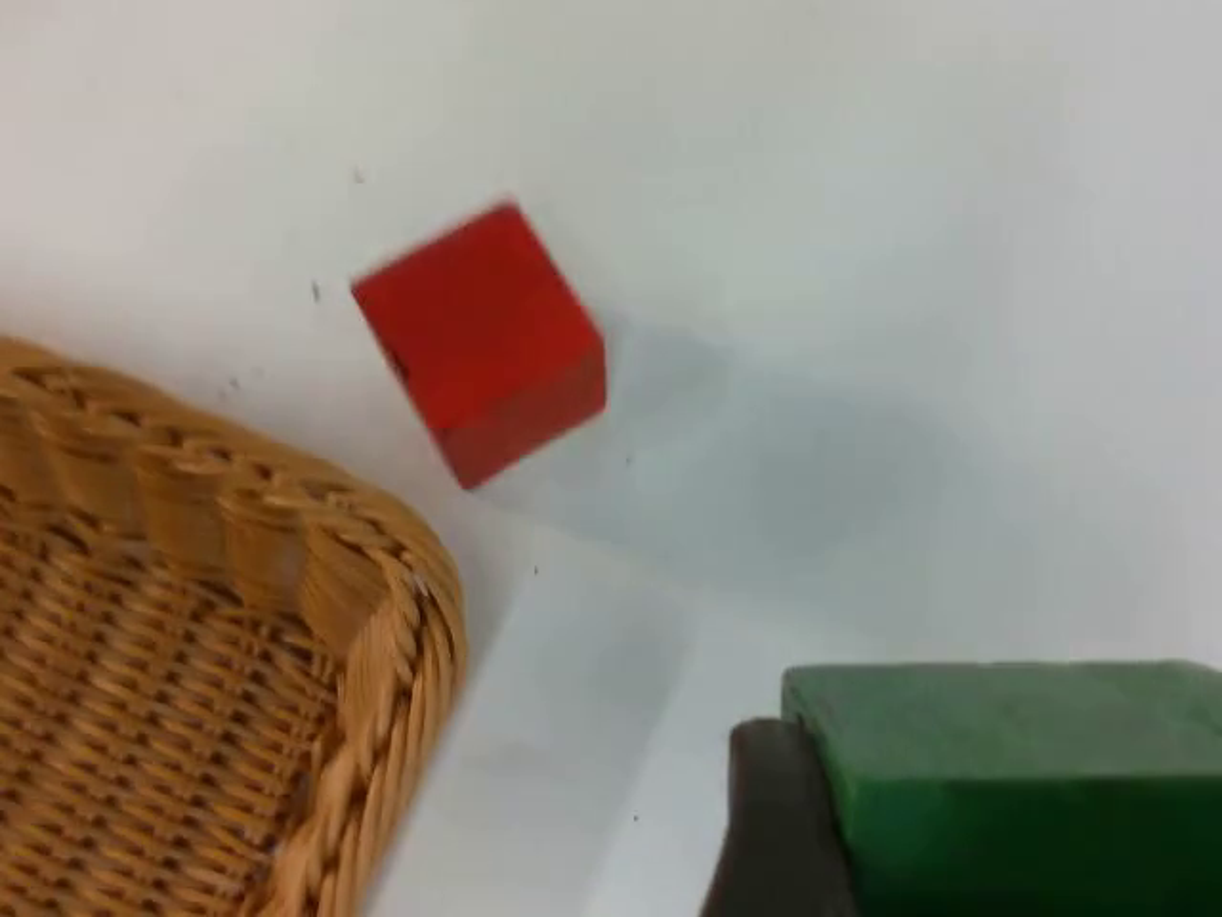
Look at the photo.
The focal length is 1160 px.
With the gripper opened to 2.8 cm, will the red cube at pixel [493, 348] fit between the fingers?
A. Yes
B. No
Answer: B
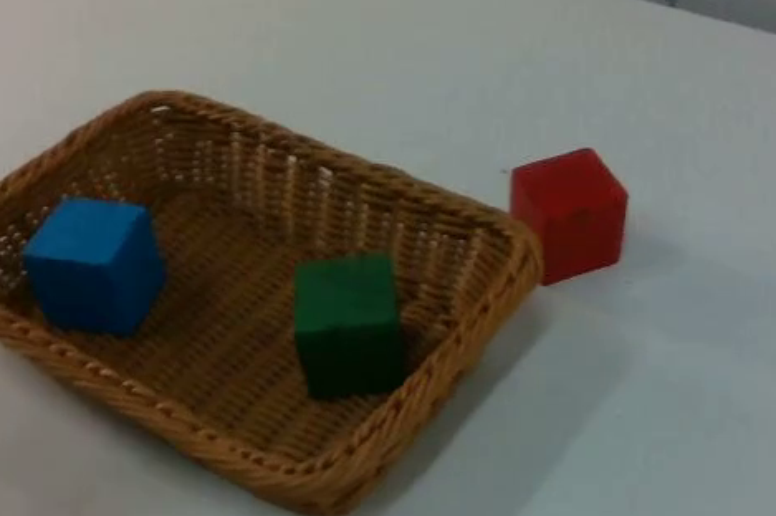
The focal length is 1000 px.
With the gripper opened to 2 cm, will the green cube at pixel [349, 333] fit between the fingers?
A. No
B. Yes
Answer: A
